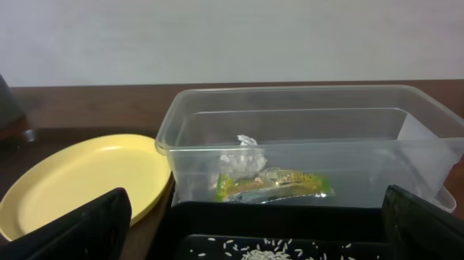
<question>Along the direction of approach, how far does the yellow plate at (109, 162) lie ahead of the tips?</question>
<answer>About 23.3 cm along the axis.</answer>
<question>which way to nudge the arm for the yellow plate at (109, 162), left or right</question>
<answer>Easy: left.</answer>
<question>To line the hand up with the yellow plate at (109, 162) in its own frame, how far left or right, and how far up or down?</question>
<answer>You'd move 20.5 cm to the left and 14.1 cm down.</answer>
